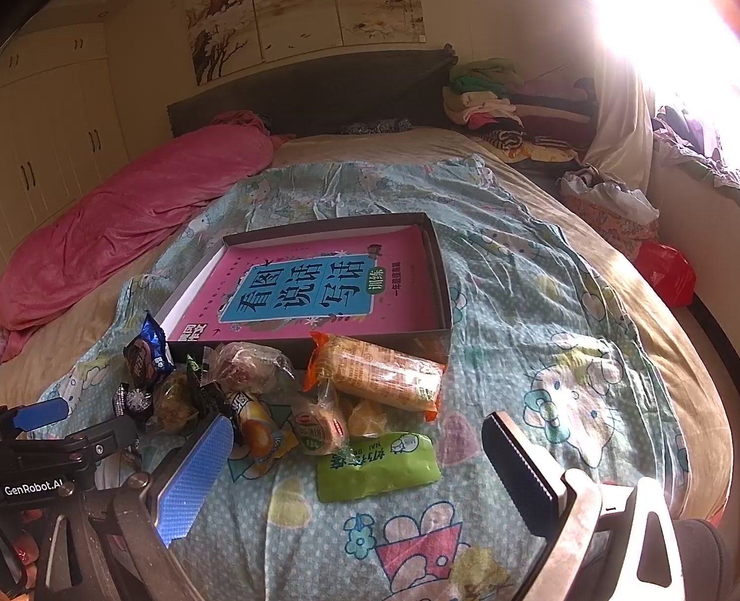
sensor-to-point at (457, 530) distance (cm):
13
range the point at (338, 228) to the point at (457, 530) (cm):
37
the point at (339, 302) camera range (cm):
30
range the point at (404, 581) to the point at (339, 302) (cm):
25
the point at (315, 336) depth value (cm):
21
the point at (338, 228) vs the point at (371, 434) farther:
point at (338, 228)
depth reading for the point at (404, 581) (cm):
11
dist the point at (371, 434) to the point at (482, 416) (cm):
8
